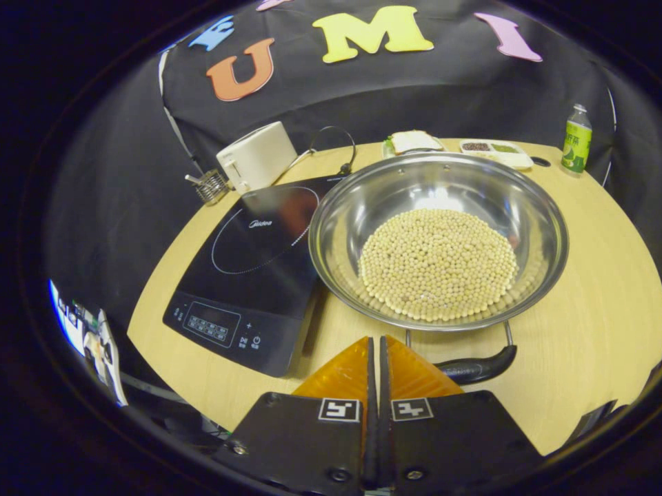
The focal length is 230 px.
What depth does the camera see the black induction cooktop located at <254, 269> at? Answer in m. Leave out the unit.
0.262
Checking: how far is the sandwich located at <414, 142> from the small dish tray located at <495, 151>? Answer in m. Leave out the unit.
0.196
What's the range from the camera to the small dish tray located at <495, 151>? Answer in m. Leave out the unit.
0.353
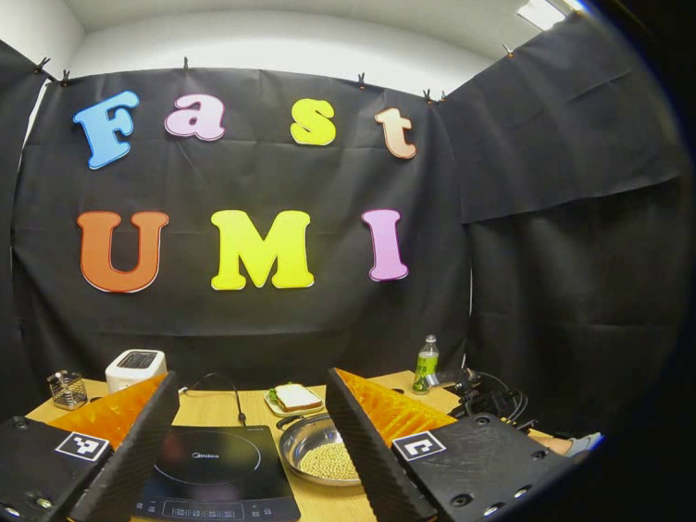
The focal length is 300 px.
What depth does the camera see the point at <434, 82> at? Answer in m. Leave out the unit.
1.403
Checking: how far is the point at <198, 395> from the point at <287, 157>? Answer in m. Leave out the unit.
0.933
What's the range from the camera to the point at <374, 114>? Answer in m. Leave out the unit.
1.140
